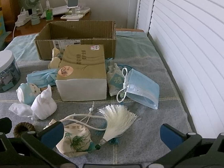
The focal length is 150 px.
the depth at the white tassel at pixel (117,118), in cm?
Roughly 26.4 cm.
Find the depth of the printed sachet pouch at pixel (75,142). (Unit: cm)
Roughly 19.8 cm.
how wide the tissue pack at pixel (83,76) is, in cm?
Roughly 9.2 cm.
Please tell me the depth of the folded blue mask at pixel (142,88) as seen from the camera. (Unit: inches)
Roughly 10.7 in.
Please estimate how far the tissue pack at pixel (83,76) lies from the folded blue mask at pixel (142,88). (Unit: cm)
Roughly 10.8 cm.
